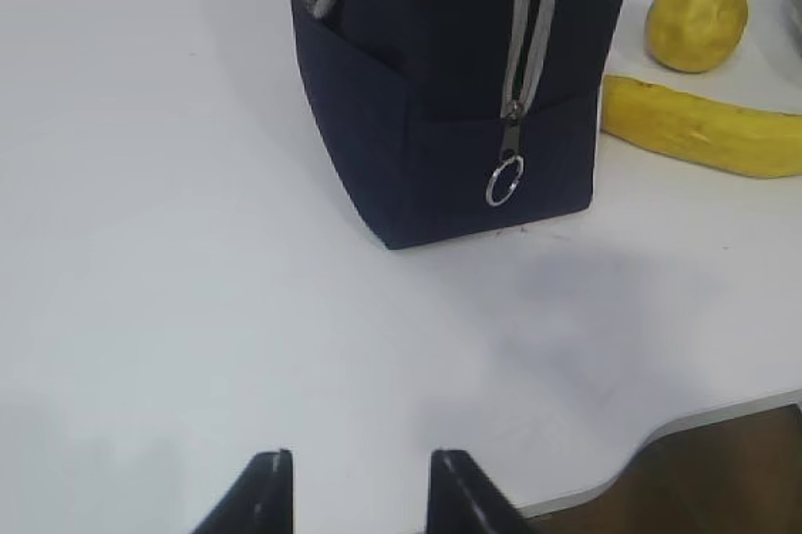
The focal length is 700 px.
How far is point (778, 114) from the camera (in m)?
0.440
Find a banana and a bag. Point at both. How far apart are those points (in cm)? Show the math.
Banana: at (752, 142), depth ≈ 43.8 cm
Bag: at (452, 105), depth ≈ 35.6 cm
Gap across the image ≈ 19.8 cm
Depth gap = 43.8 - 35.6 = 8.2 cm
Total distance = sqrt(gap across the image^2 + depth gap^2) = sqrt(19.8^2 + 8.2^2) = 21.4 cm
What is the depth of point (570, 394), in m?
0.379
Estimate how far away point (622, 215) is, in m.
0.452
